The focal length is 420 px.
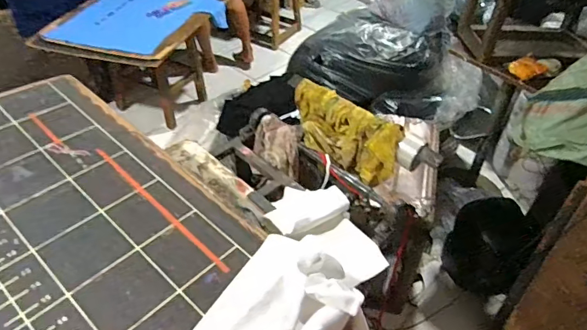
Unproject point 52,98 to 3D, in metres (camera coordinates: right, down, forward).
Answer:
(-0.475, -0.134, 0.892)

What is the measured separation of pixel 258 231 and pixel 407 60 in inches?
45.92

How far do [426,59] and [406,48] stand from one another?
11.1 cm

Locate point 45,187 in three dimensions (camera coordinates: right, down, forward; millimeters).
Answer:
(-395, 36, 725)

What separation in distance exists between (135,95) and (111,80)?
6.07 inches

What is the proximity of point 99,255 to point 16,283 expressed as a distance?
0.10 metres

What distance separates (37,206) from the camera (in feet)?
2.28

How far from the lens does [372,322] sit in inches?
56.54

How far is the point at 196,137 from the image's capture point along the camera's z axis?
1981 millimetres

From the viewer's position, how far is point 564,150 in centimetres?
107.8

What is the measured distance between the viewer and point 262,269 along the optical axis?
55.3cm

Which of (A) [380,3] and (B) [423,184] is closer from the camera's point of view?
(B) [423,184]

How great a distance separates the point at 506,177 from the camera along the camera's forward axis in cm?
207.9

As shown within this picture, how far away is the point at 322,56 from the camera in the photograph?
5.592ft

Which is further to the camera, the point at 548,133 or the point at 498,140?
the point at 498,140

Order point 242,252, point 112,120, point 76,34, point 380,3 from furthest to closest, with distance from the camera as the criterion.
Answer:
point 76,34 > point 380,3 > point 112,120 > point 242,252

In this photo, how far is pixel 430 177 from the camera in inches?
49.57

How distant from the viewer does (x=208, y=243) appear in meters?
0.65

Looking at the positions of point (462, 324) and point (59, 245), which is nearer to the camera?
point (59, 245)

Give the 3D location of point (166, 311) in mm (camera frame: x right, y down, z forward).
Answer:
(-162, 192, 573)

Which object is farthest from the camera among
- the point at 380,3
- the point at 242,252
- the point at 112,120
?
the point at 380,3

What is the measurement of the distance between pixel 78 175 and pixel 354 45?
1.16 meters

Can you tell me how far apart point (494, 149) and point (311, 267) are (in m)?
1.89
